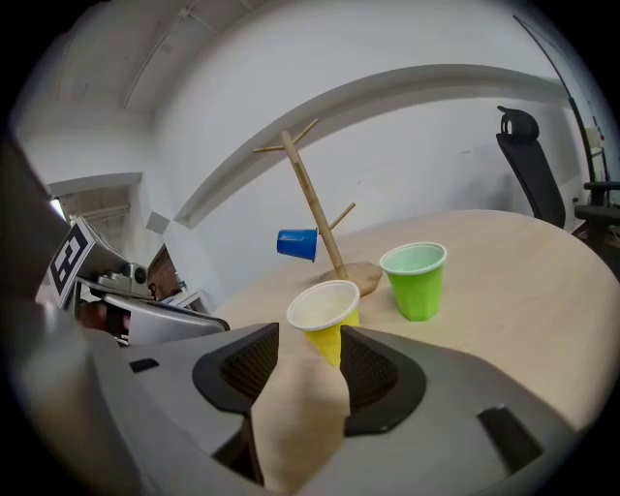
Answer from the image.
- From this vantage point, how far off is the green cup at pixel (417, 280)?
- 11.7 cm.
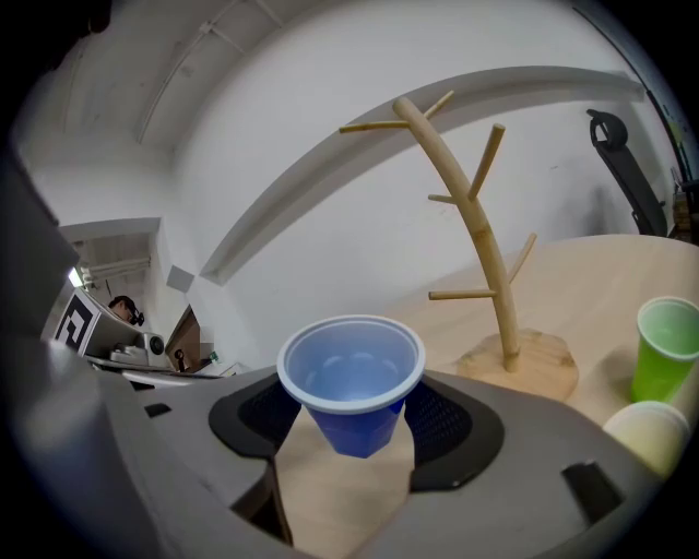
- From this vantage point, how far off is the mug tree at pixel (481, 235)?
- 12.3 cm.
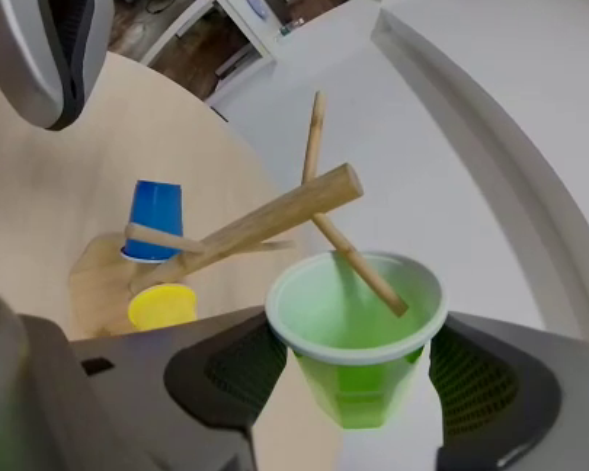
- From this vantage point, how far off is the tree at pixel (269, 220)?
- 13.3 cm.
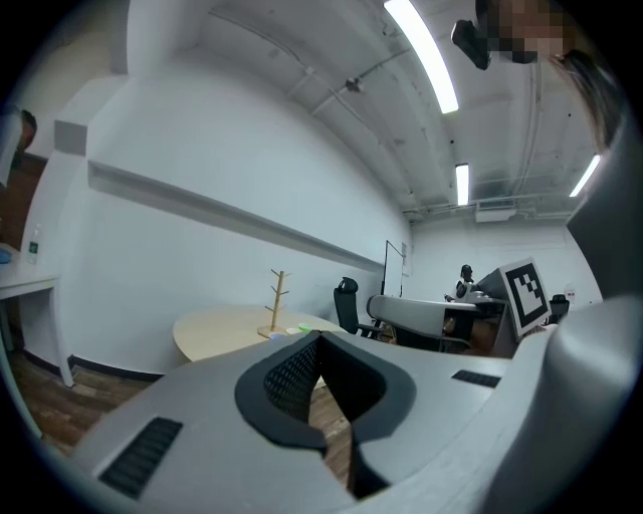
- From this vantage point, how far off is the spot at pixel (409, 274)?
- 370.9 cm.
